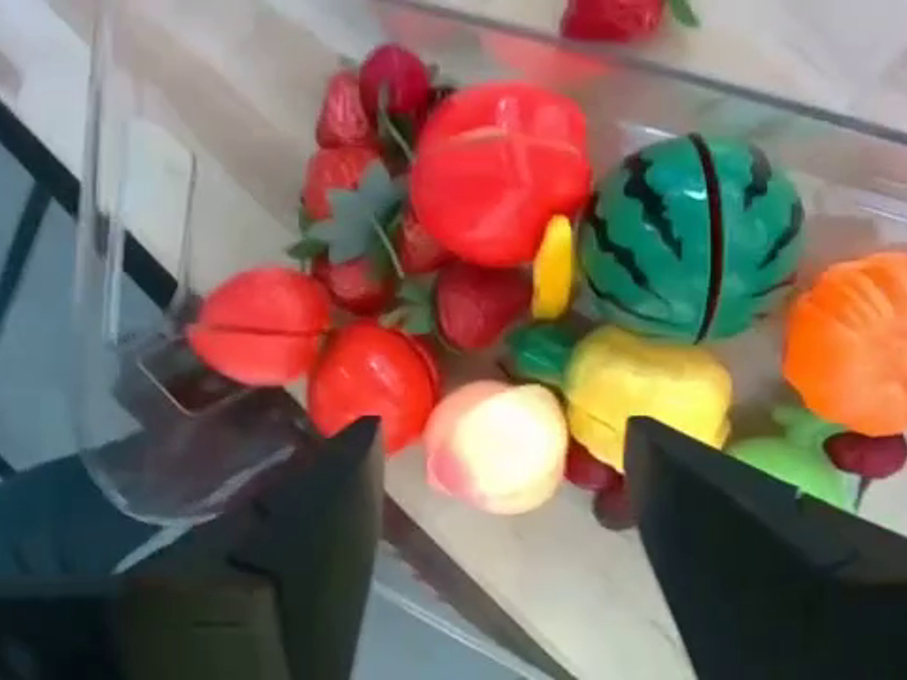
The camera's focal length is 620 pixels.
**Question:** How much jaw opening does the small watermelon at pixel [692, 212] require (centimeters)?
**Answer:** 5.6

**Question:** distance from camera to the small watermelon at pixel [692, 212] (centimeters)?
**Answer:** 15.5

